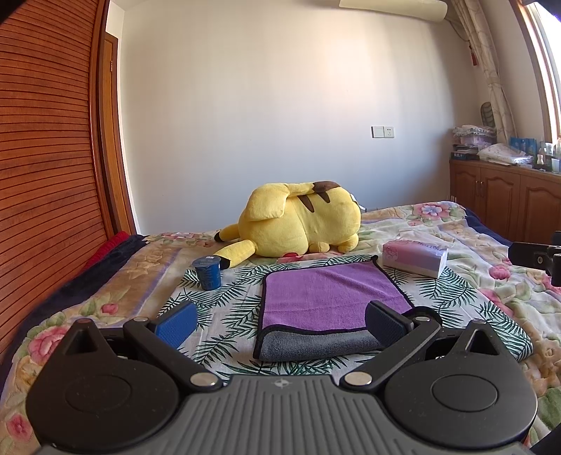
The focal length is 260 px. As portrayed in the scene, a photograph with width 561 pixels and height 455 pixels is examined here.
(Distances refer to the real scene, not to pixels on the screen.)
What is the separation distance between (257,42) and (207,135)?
0.78m

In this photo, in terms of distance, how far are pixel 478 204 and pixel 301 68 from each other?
1.53 metres

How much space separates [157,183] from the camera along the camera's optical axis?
1752mm

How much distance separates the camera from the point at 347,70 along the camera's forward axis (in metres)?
1.50

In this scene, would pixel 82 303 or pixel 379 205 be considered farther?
pixel 379 205

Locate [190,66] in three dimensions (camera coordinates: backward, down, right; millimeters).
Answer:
(-1463, -1253, -658)

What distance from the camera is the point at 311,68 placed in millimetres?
1498

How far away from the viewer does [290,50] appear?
1.45m

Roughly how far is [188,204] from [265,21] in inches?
58.55

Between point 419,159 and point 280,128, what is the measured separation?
3.437 ft

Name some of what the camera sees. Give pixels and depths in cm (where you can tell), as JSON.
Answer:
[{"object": "purple towel", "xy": [330, 296], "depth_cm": 51.3}, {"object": "yellow plush toy", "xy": [298, 222], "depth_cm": 78.0}, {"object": "floral bedspread", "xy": [504, 273], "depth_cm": 50.7}, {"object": "blue cup", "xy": [209, 272], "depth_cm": 57.2}, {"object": "wooden wardrobe", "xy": [46, 175]}, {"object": "pink tissue pack", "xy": [416, 257], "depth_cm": 55.1}]

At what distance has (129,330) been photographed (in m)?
0.08

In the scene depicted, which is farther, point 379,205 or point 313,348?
point 379,205

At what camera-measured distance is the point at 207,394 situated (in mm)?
53

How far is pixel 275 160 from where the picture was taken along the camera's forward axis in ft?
5.64

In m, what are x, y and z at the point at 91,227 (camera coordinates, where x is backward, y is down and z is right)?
(-0.731, -0.052, -0.668)

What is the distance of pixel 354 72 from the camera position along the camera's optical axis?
1.50m

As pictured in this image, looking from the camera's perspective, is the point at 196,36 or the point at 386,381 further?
the point at 196,36
